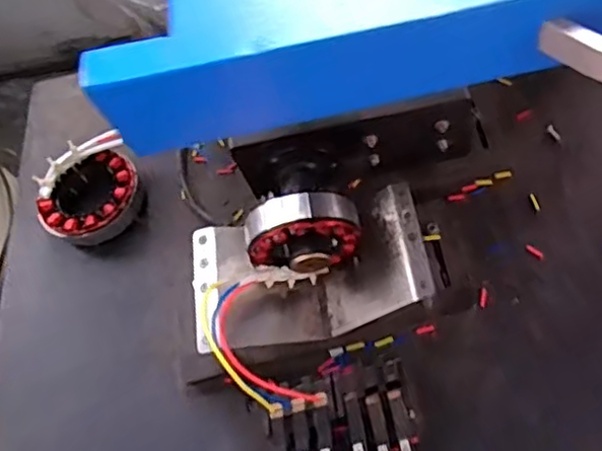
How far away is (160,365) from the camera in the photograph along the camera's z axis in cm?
57.5

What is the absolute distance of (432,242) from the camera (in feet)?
1.81

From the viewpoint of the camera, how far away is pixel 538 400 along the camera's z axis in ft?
1.64

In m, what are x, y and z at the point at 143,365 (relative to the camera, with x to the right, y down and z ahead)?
(-0.120, 0.107, 0.578)

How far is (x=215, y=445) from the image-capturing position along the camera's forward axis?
1.797 feet

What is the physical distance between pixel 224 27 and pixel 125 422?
395mm

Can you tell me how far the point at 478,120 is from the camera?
58.5 centimetres

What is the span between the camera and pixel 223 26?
25.5cm

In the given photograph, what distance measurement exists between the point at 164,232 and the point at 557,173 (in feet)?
1.21

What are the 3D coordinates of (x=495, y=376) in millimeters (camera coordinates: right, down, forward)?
(159, 118, 515)

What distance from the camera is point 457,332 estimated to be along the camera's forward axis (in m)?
0.53

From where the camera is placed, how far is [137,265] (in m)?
0.62

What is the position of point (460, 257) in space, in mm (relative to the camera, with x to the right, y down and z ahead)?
(142, 27, 551)

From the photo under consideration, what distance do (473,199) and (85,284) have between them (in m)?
0.35

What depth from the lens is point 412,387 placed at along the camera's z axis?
0.52 m
